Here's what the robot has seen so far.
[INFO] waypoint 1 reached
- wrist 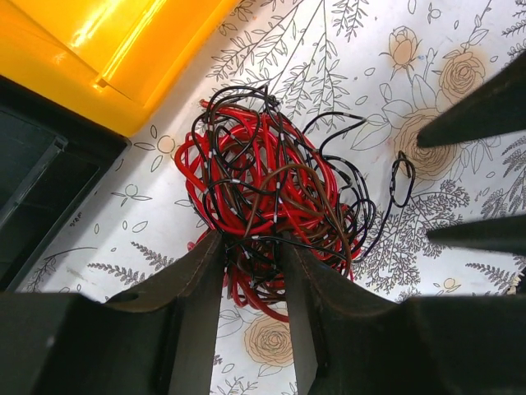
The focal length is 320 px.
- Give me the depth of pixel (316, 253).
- 143 mm
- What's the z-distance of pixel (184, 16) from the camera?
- 124 mm
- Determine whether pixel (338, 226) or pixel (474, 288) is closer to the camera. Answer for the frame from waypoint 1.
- Pixel (338, 226)
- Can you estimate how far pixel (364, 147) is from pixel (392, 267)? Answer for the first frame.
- 77 mm
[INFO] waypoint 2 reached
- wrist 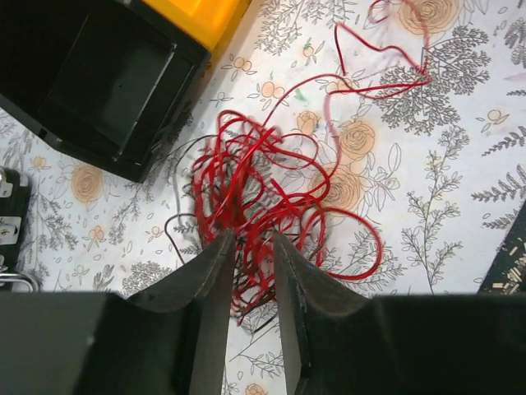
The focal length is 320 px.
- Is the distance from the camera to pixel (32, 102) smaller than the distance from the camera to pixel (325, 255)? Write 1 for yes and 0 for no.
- 0
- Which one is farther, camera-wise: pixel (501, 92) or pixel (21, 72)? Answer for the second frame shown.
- Pixel (21, 72)
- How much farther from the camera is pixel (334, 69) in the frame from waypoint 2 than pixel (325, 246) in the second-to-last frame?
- 102 mm
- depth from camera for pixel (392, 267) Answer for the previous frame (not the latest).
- 199 mm
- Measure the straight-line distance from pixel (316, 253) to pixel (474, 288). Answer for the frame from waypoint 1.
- 136 mm
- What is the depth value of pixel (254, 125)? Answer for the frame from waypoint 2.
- 264 mm
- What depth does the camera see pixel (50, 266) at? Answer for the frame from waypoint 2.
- 324 mm
